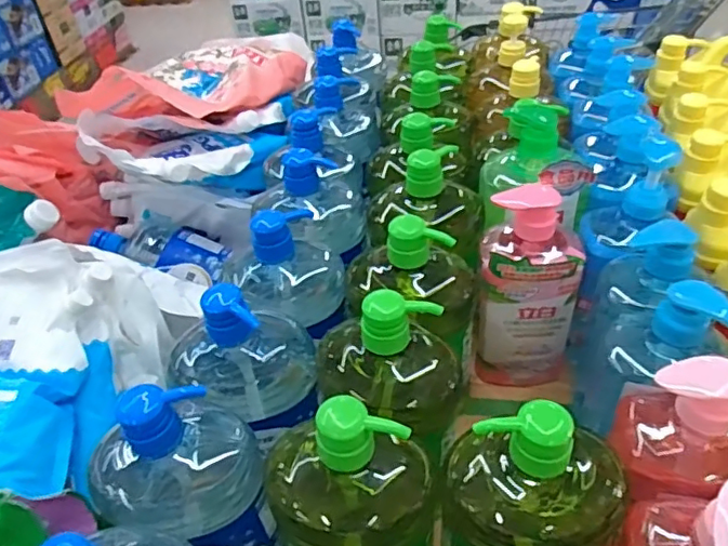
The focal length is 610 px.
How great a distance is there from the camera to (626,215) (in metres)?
0.561

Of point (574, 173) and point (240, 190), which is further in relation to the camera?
point (240, 190)

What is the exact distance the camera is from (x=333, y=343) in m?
0.518

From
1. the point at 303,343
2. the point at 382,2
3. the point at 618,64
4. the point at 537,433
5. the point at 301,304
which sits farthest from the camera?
the point at 382,2

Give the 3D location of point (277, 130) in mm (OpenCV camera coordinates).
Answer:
(-122, -201, 846)

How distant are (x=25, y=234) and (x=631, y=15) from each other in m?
1.901

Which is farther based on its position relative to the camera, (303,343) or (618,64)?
(618,64)

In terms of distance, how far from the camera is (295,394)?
503mm

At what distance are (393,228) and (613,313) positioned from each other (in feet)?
0.653

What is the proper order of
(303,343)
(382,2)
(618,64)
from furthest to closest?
(382,2) > (618,64) > (303,343)

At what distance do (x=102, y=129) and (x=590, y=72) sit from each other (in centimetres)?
64.9

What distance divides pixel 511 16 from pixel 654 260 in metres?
0.453

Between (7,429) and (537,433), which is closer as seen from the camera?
(537,433)

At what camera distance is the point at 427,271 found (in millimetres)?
554

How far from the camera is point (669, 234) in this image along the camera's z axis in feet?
1.583

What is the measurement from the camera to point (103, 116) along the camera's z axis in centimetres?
78.5

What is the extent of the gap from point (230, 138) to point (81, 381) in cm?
36.4

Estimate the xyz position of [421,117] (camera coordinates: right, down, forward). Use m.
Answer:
(0.063, -0.171, 0.662)

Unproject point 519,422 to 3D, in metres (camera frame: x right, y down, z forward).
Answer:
(0.094, 0.090, 0.371)

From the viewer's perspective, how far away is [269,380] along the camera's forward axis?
1.693 feet

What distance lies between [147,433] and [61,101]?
589 millimetres

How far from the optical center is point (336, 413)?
388mm

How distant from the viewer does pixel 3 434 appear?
582 mm
